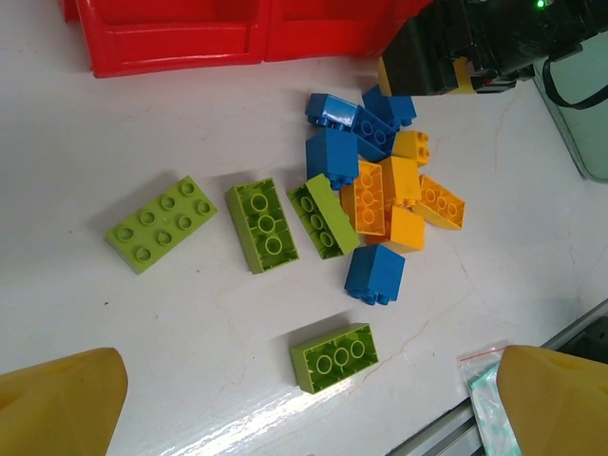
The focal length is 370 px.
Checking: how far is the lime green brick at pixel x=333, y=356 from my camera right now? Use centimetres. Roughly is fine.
27 cm

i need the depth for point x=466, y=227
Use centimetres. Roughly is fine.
41 cm

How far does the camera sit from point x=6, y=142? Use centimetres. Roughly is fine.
22 cm

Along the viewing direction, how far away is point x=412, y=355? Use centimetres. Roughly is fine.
34 cm

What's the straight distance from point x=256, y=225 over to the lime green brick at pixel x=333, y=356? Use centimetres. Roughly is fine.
11 cm

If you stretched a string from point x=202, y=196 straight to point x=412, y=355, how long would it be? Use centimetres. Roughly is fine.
24 cm

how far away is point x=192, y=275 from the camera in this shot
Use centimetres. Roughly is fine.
25 cm

